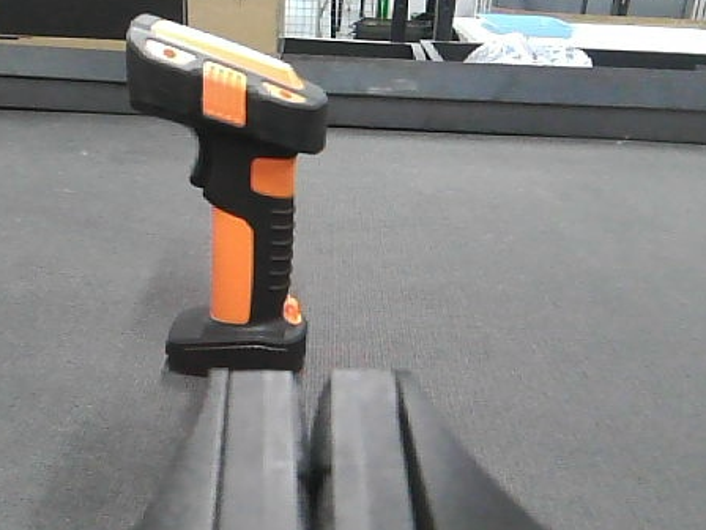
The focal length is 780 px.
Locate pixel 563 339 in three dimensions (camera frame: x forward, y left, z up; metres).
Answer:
(0.492, -0.128, -0.045)

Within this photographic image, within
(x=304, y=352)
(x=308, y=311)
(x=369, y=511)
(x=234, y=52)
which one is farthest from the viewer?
(x=308, y=311)

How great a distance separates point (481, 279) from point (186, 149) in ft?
1.333

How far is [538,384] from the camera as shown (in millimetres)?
445

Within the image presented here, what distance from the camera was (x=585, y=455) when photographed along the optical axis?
38.8cm

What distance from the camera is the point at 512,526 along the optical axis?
8.1 cm

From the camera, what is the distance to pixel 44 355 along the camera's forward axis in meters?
0.438

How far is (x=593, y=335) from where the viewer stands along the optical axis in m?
0.501

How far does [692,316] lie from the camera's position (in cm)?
53.4

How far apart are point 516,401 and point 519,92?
60.6cm

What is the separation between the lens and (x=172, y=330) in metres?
0.433

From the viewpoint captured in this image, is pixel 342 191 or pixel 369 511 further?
pixel 342 191

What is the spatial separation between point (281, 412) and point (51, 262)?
50.0 centimetres

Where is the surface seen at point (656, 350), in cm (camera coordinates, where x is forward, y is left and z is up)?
(48.6, -18.1, -5.1)

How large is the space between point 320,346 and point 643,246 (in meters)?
0.314

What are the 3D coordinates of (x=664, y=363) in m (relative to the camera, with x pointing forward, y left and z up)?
(0.473, -0.180, -0.057)

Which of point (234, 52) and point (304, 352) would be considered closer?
point (234, 52)

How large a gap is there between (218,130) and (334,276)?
0.206 meters

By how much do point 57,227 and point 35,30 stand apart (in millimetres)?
470

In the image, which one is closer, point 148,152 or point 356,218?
point 356,218

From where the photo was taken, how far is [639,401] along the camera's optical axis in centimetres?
43.4

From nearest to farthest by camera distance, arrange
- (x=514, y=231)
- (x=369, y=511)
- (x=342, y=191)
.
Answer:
(x=369, y=511) < (x=514, y=231) < (x=342, y=191)

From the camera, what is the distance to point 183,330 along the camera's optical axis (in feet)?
1.418
